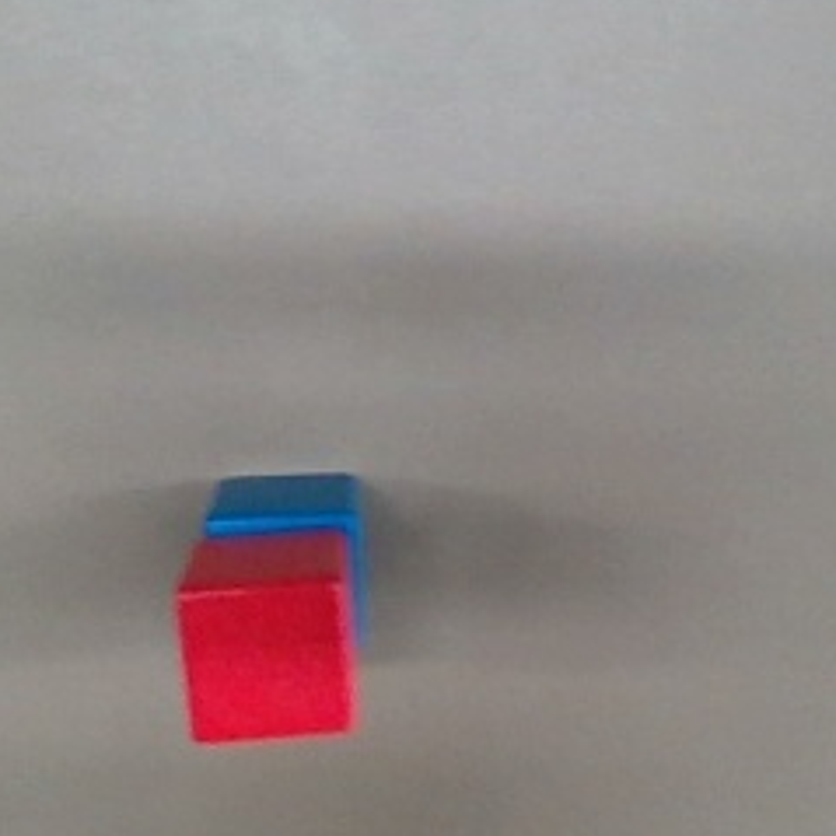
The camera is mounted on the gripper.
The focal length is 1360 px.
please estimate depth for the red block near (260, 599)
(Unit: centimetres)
38.7

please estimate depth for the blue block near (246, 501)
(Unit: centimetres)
45.6

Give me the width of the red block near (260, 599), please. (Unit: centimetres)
4.8

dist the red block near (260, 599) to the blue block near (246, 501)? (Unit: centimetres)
7.4

